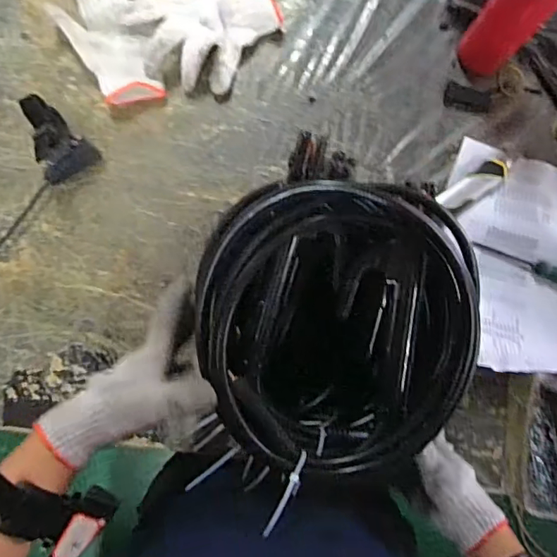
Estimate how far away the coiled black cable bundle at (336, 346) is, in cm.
41.0
